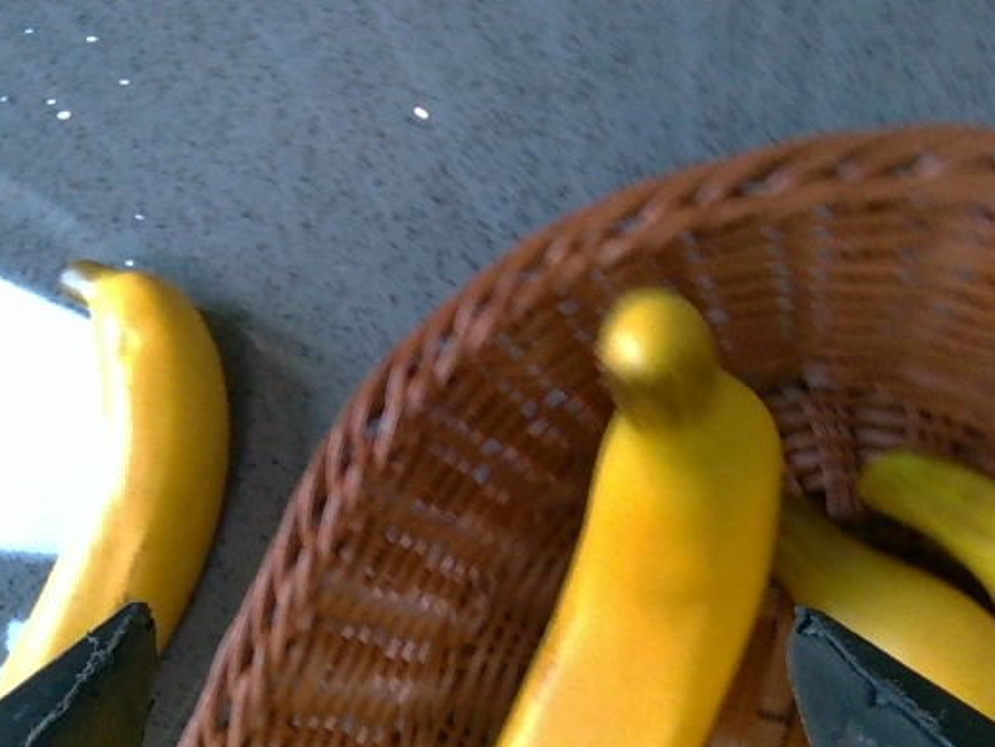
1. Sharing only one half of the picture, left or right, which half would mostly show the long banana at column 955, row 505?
right
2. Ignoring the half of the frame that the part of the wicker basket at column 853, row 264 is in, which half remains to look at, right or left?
left
